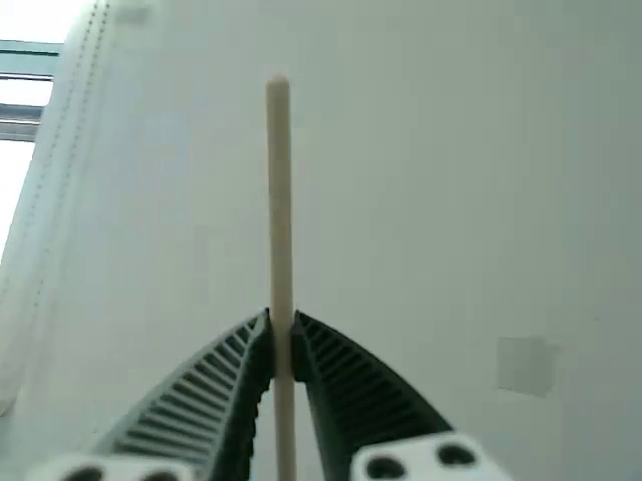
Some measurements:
1. Next: pixel (x=389, y=221) or the held chopstick at (x=278, y=200), which is closer to the camera?
a. the held chopstick at (x=278, y=200)
b. pixel (x=389, y=221)
a
2. Let me know the depth of the pale wall at (x=450, y=149).
a. 9.5 inches
b. 38.4 inches
c. 4.7 inches
d. 19.1 inches
d
3. Depth-wise, pixel (x=624, y=299) or pixel (x=396, y=437): which comes first?
a. pixel (x=396, y=437)
b. pixel (x=624, y=299)
a
4. dist the pale wall at (x=450, y=149) to the held chopstick at (x=278, y=200)?
a. 30.1 inches
b. 16.0 inches
b
5. Need depth of pixel (x=258, y=148) from the camera.
a. 88.3 inches
b. 192.0 inches
c. 18.7 inches
d. 40.6 inches
c
6. How far does the camera sit from pixel (x=148, y=343)?
a. 37.3 inches
b. 7.9 inches
c. 17.2 inches
c
7. Compute the depth of pixel (x=106, y=186) in camera coordinates.
a. 18.0 inches
b. 36.4 inches
c. 8.9 inches
a
8. Report the depth value at pixel (x=201, y=265).
a. 8.8 inches
b. 17.7 inches
b
